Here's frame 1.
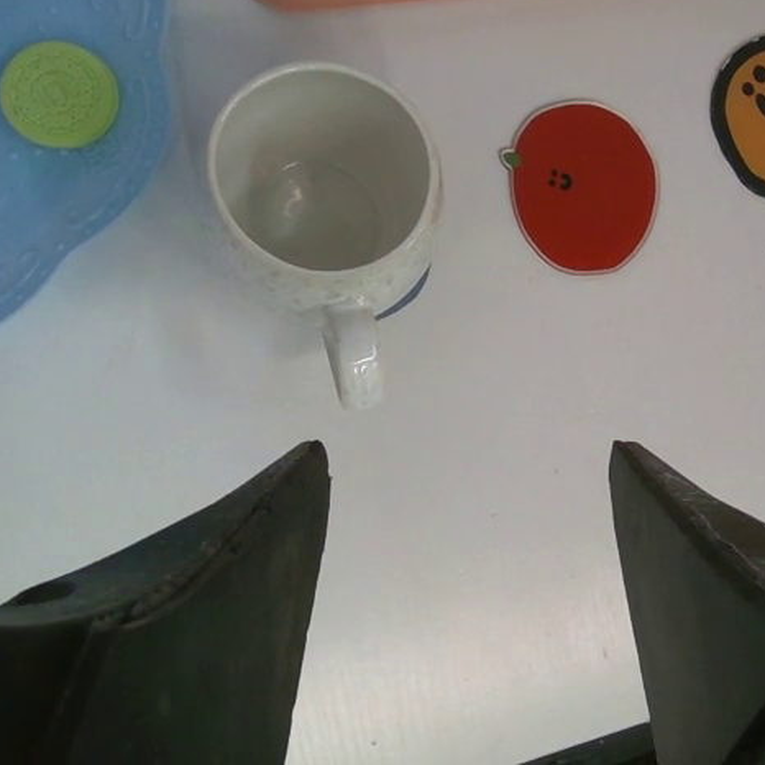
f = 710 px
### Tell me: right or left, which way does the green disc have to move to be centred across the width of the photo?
right

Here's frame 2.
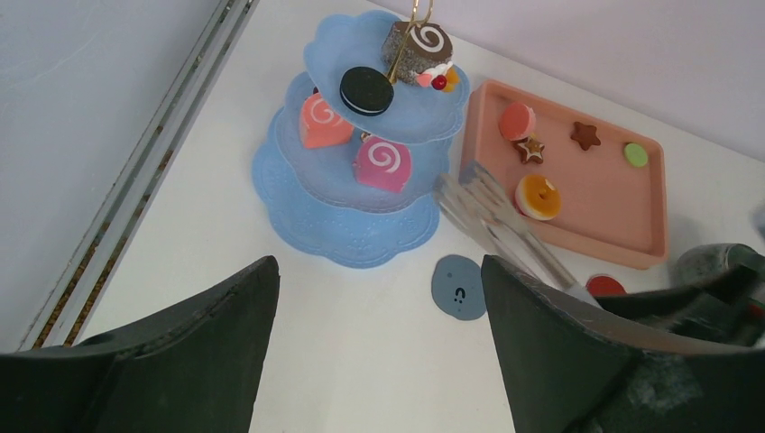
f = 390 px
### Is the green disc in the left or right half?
right

